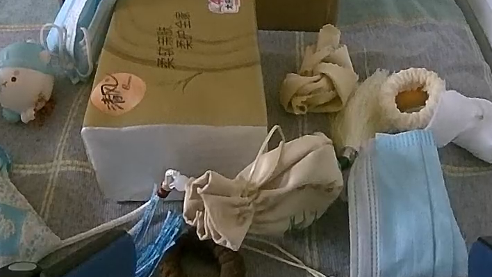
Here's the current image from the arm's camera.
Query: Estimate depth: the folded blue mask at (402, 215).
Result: About 9.9 in
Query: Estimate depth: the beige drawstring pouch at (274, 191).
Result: About 9.2 in
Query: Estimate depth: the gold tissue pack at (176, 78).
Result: About 10.6 in
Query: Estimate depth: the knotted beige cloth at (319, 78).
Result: About 13.0 in
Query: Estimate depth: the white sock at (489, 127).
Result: About 12.1 in
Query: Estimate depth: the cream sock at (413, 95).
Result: About 13.2 in
